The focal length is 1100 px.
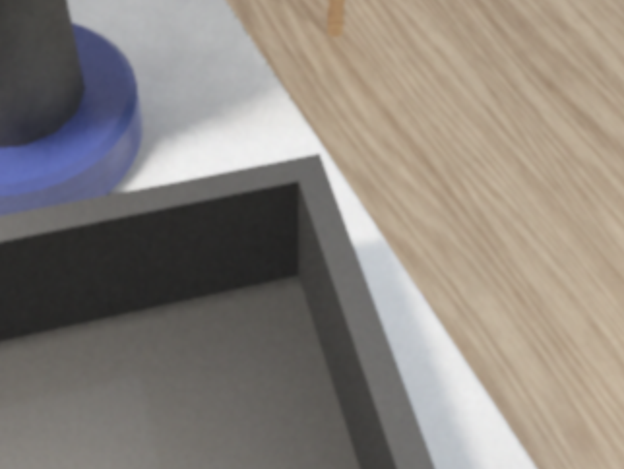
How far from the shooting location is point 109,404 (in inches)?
19.40

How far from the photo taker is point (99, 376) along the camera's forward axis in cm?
50.1

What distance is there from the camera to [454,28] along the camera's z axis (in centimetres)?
191.3

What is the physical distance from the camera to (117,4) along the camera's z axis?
25.73 inches

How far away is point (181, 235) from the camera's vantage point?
48.5 centimetres

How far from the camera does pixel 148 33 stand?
2.095 feet

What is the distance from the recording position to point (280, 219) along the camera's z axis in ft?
1.625

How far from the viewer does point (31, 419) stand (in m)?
0.488
